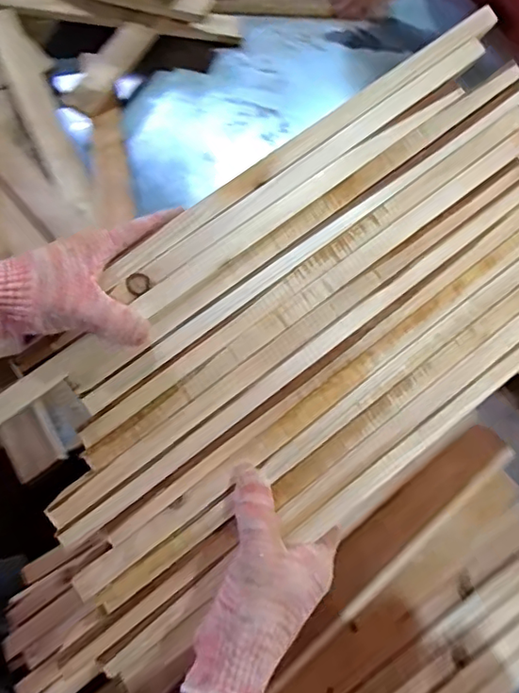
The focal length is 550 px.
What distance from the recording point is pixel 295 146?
466 millimetres

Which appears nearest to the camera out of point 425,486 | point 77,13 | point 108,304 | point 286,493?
point 108,304

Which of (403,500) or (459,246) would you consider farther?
(403,500)

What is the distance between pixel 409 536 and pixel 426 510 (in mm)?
32

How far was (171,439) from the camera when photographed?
46.9cm

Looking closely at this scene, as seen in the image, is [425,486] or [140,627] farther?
[425,486]

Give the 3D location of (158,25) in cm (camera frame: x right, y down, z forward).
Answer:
(-17.3, -54.6, 86.4)

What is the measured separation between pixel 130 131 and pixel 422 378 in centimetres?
63.7

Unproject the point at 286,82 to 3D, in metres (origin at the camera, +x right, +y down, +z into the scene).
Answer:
(0.048, -0.459, 0.889)

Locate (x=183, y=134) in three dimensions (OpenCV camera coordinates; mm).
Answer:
(-125, -351, 868)

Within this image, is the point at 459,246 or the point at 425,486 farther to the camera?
the point at 425,486

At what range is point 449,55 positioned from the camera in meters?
0.472

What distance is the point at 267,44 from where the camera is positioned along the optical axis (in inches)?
35.52

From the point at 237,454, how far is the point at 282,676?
0.259 m

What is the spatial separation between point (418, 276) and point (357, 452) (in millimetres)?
157

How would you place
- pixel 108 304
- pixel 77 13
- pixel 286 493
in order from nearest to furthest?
1. pixel 108 304
2. pixel 286 493
3. pixel 77 13

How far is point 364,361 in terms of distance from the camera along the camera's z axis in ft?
1.563

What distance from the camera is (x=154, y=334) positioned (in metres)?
0.460

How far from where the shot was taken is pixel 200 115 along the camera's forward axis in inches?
34.61

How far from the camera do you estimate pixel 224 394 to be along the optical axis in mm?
470

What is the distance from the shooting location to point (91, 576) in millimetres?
470

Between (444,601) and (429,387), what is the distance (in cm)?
28.8

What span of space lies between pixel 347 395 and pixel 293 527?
4.34 inches
